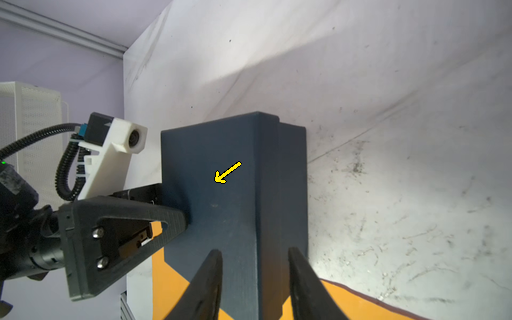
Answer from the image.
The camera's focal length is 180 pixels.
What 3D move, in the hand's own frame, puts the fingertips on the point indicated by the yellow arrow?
25 mm left, then 14 mm up, then 47 mm forward
